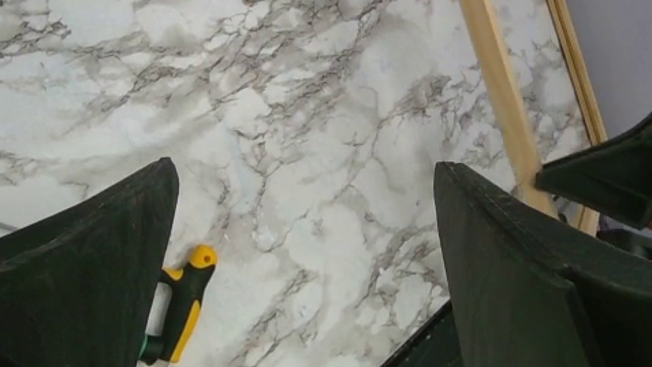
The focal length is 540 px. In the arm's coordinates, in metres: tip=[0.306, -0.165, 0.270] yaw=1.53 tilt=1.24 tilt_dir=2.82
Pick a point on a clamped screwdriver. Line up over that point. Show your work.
Clamped screwdriver: at (186, 281)
Where the gripper would land: (72, 221)
Offset right in the image ≈ 0.075 m
Offset up in the image ≈ -0.038 m
Image right, in the arm's axes = (cos(yaw), sin(yaw)) = (cos(1.53), sin(1.53)) = (0.041, 0.999)
Image up, in the arm's axes = (-sin(yaw), cos(yaw)) = (-0.999, 0.041)
Move = offset right * image right + offset up * image up = 0.075 * (0.041, 0.999) + (-0.038) * (-0.999, 0.041) = (0.041, 0.073) m
Goal = tip + move = (0.306, -0.165) + (0.041, 0.073) = (0.347, -0.092) m
Distance to move = sqrt(0.041^2 + 0.073^2) = 0.084 m
Lined up before moving (within 0.02 m)? 0.084 >= 0.02, so no
